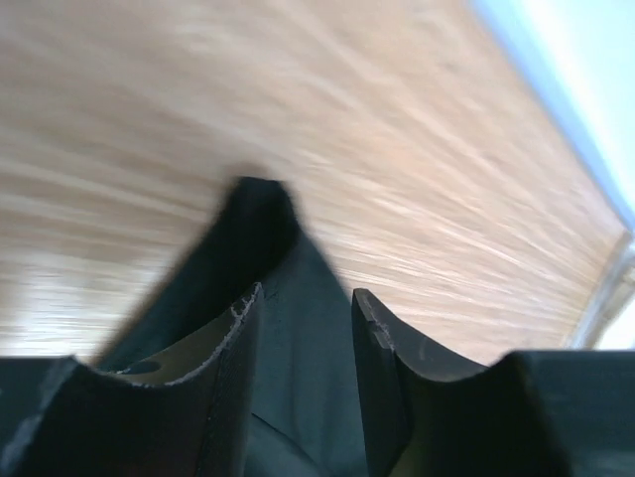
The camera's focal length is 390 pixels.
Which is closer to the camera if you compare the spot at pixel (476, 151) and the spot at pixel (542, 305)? The spot at pixel (476, 151)
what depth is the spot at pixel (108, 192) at Around 0.130 m
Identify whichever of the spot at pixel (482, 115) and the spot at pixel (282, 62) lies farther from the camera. The spot at pixel (482, 115)
